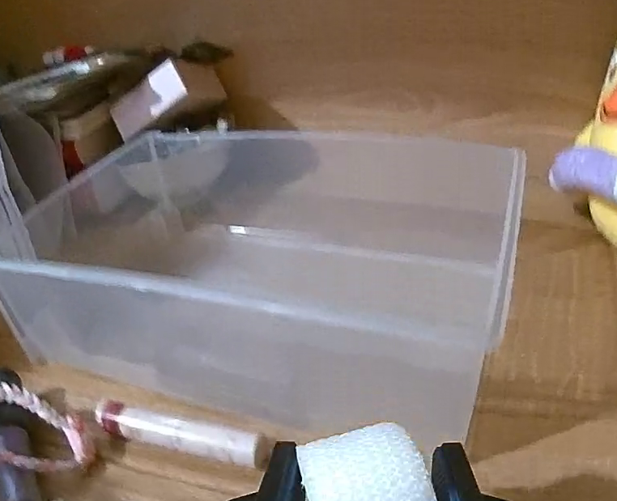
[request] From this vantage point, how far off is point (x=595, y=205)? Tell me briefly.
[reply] About 10.3 in.
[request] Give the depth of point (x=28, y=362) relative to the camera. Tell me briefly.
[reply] Roughly 10.6 in.
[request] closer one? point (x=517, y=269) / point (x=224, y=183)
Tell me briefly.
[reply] Closer: point (x=517, y=269)
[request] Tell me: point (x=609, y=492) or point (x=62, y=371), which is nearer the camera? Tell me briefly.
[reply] The closer one is point (x=609, y=492).
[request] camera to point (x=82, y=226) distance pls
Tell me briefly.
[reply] Maybe 11.6 in.
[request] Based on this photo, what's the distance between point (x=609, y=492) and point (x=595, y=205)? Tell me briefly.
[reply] Estimated: 6.9 in.
